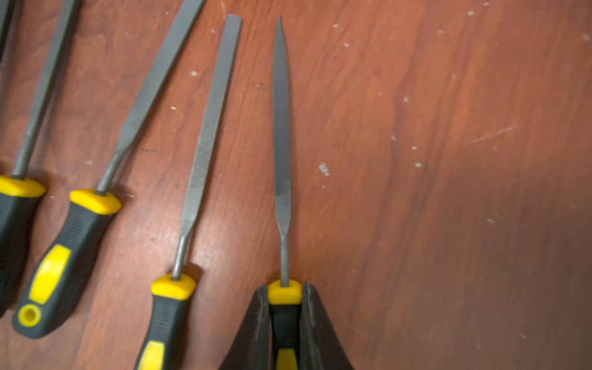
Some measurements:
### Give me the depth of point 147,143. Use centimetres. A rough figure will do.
It's 10 centimetres away.

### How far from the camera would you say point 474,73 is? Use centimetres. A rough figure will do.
It's 10 centimetres away.

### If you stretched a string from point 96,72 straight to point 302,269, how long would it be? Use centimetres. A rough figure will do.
13 centimetres or so.

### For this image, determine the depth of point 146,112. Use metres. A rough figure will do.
I'd say 0.09 metres.

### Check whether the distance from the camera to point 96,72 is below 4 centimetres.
nope

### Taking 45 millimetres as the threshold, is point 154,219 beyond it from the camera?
yep

